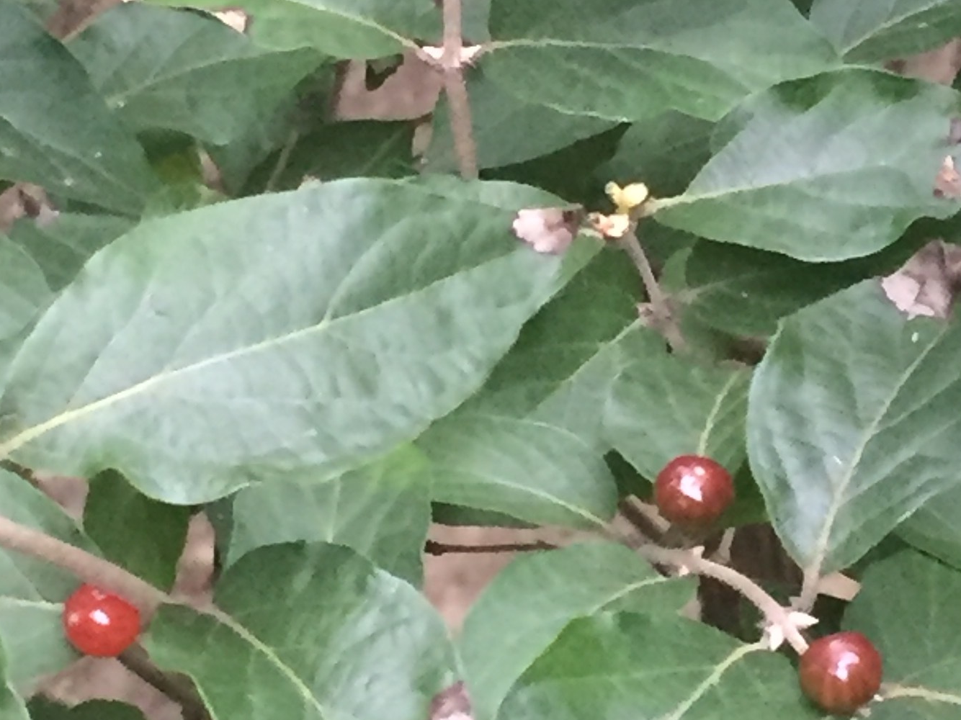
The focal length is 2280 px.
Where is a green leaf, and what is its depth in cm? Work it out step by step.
Pixel: (275, 335)
Edge pixels: (7, 415), (562, 264)
Apparent span = √((562 - 7)² + (415 - 264)²) = 575 px
Actual span ≈ 5.1 cm
Distance from the camera = focal length · actual span / apparent span = 2280 · 5.1 / 575 = 20.2 cm
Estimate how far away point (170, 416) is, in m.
0.199
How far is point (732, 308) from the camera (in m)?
0.250
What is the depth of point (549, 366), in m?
0.245
